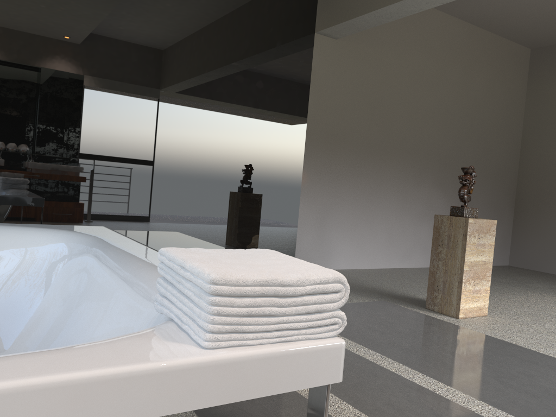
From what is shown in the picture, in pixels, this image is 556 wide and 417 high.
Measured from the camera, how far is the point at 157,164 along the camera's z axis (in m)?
3.90

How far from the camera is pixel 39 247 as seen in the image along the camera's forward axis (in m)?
2.16

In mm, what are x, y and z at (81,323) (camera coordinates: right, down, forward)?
(-686, 418, 1683)

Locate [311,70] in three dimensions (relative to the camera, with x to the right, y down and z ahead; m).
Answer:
(0.33, -1.29, 4.66)

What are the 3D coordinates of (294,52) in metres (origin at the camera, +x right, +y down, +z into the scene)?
(0.16, -1.42, 4.53)

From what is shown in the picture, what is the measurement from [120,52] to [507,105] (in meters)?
5.07

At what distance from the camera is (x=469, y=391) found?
2.04 meters

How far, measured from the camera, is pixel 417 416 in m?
1.76

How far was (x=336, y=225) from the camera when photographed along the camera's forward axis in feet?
16.3

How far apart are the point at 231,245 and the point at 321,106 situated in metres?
1.64

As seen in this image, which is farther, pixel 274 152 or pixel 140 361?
pixel 274 152

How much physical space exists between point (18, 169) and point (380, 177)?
3.49 m

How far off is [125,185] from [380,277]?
8.39 feet

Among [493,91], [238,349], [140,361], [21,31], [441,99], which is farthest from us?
[493,91]

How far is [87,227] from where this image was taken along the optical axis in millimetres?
2429

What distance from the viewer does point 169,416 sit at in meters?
1.60

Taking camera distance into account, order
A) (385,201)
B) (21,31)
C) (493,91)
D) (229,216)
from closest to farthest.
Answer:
(21,31), (229,216), (385,201), (493,91)

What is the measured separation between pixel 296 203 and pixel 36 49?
8.27 ft

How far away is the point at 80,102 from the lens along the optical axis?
11.6 feet

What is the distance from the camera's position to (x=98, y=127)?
363cm

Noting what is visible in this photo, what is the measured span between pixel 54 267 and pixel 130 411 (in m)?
1.59

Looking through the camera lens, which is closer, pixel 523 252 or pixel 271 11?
pixel 271 11

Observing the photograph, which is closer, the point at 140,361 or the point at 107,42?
the point at 140,361
